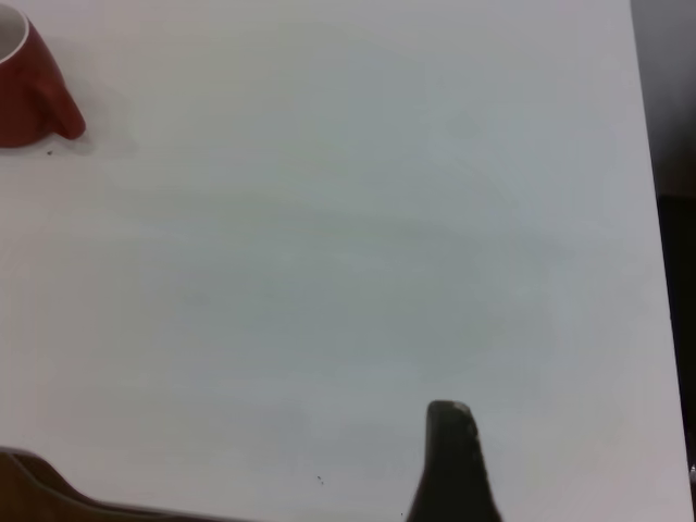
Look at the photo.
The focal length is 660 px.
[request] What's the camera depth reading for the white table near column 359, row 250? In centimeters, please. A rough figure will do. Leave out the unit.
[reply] 53
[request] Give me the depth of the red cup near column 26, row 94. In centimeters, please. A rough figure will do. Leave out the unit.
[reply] 51
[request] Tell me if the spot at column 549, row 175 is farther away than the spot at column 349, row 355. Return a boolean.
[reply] True
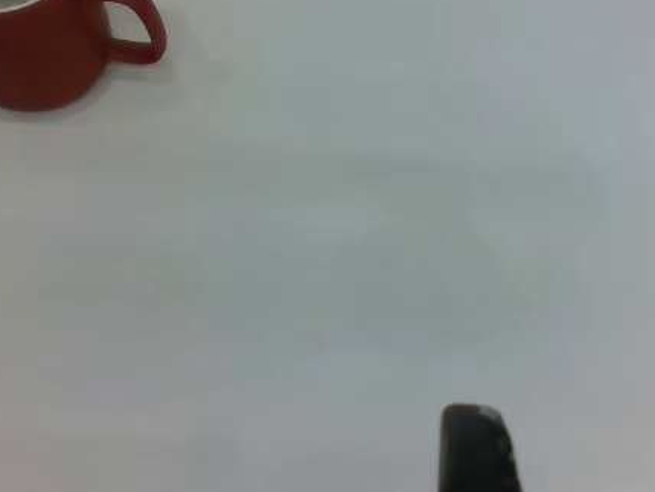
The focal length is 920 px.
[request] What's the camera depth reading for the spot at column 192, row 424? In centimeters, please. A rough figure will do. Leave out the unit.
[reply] 47
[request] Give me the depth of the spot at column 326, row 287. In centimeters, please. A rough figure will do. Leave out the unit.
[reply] 51
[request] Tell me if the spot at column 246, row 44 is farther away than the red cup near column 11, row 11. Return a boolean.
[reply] True
